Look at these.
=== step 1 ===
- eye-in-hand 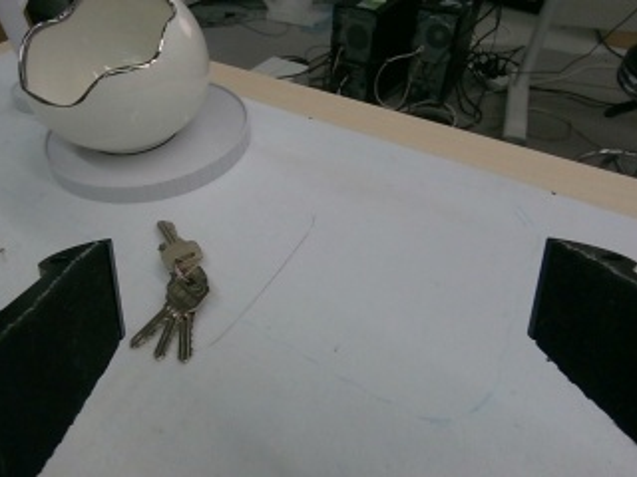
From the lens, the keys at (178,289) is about twenty-four centimetres away.
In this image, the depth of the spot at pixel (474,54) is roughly one hundred eighty-one centimetres.
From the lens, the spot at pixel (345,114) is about forty-three centimetres away.
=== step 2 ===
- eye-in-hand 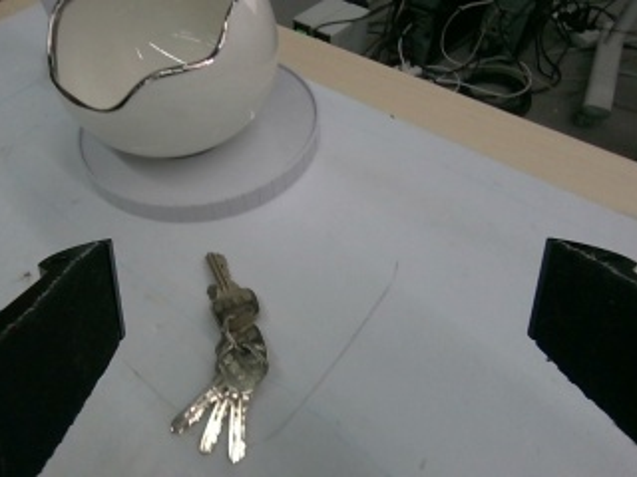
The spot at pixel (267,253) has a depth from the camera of twenty-four centimetres.
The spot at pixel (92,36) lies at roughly twenty-six centimetres from the camera.
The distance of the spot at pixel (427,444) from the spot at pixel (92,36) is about twenty-nine centimetres.
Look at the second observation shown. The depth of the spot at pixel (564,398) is twenty centimetres.
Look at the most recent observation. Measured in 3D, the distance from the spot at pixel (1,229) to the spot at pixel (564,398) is thirty-two centimetres.
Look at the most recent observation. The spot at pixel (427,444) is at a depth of nineteen centimetres.
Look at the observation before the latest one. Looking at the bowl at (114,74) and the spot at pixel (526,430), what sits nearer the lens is the spot at pixel (526,430).
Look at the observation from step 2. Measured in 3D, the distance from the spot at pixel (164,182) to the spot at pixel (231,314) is ten centimetres.
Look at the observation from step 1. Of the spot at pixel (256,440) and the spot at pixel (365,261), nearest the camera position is the spot at pixel (256,440).
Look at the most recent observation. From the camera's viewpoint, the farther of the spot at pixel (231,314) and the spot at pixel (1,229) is the spot at pixel (1,229).
